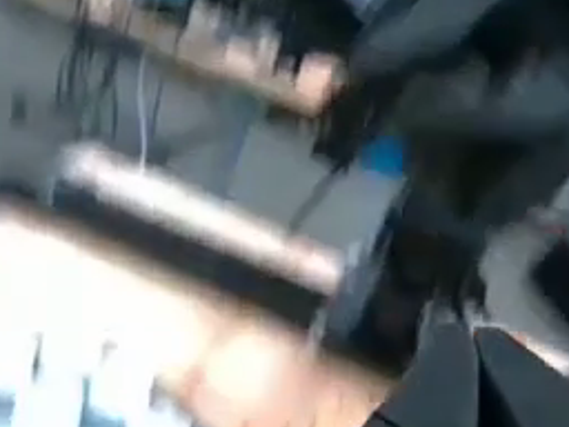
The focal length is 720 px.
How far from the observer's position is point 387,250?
0.60 metres

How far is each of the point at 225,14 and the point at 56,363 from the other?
2.07 metres

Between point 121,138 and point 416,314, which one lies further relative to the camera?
point 121,138

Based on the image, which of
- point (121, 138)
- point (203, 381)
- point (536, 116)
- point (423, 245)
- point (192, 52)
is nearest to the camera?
point (536, 116)

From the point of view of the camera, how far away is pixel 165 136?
3.51m

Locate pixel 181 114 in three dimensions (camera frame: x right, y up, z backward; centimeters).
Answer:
(-49.1, 49.0, -373.8)

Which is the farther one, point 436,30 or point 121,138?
point 121,138

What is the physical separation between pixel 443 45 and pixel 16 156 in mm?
2923

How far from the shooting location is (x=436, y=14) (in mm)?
230

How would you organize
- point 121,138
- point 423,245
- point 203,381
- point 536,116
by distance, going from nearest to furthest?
1. point 536,116
2. point 203,381
3. point 423,245
4. point 121,138

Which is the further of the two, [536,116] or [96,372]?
[96,372]

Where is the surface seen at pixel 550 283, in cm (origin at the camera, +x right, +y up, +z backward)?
(9.4, -2.5, -24.2)

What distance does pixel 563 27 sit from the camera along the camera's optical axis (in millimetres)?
240

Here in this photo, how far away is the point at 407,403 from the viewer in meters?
0.08

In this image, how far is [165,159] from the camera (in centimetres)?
337.6

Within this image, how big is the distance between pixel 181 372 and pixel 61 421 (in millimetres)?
229

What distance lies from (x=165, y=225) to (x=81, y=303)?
16.5cm

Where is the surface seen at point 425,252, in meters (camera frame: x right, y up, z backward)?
(0.118, -0.032, -0.586)

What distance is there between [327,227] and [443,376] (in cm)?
317.0

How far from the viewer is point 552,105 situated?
219mm

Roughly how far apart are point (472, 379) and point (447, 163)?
13.9 cm

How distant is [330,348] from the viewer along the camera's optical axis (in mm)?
622

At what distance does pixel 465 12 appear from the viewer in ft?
0.76
